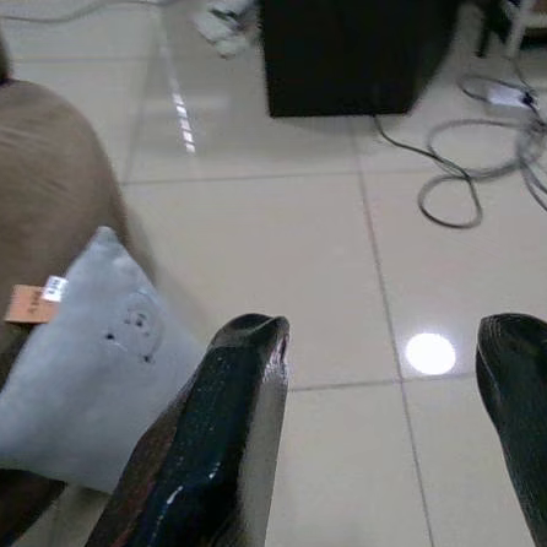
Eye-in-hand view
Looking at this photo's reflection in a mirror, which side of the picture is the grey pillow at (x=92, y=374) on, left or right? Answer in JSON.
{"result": "right"}

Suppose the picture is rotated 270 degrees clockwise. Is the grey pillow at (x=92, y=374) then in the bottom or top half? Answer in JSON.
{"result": "bottom"}

